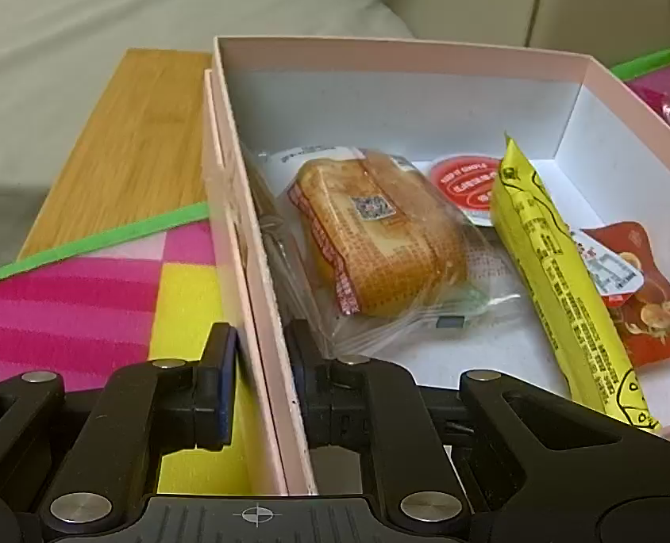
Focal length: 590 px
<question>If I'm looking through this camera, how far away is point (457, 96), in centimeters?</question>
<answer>About 26.2 centimeters</answer>
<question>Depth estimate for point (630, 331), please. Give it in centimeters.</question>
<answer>About 19.7 centimeters</answer>
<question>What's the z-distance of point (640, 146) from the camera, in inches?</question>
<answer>About 9.3 inches</answer>
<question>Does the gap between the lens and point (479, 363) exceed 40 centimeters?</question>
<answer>No</answer>
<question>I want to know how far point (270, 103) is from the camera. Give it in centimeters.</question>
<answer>About 23.9 centimeters</answer>
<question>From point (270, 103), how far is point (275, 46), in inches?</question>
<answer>About 1.0 inches</answer>
